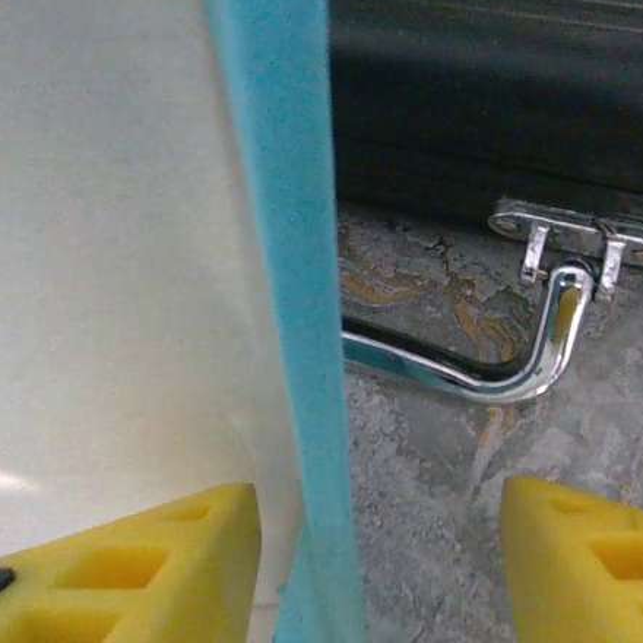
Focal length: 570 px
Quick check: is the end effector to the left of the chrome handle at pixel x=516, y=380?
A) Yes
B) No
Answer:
A
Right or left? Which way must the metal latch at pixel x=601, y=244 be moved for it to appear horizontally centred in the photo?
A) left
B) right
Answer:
A
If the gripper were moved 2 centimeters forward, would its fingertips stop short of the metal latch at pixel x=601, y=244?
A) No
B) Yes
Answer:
B
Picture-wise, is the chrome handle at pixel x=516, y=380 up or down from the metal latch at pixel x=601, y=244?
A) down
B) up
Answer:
A
